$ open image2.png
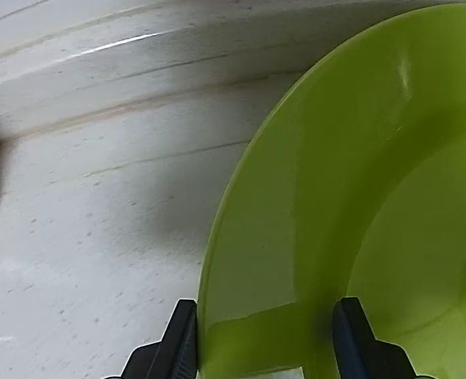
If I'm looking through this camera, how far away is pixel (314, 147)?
11.2 cm
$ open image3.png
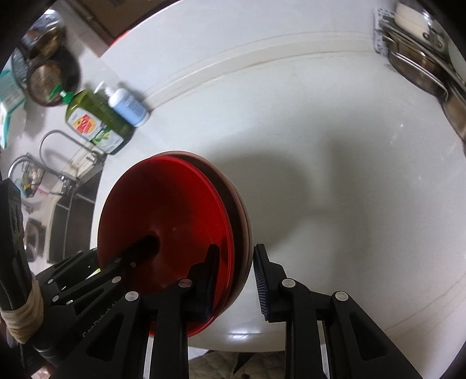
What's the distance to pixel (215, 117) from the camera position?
32.3 cm
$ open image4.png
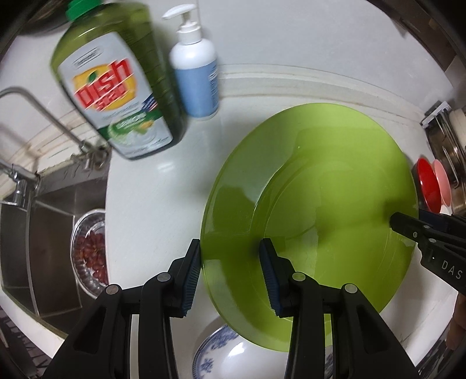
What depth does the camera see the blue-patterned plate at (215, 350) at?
16.4 cm
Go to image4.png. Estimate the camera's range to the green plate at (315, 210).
13.1 cm
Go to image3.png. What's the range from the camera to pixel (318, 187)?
21.2 cm
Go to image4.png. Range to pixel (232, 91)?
27.2 cm
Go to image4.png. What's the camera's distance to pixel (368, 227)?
12.9 cm
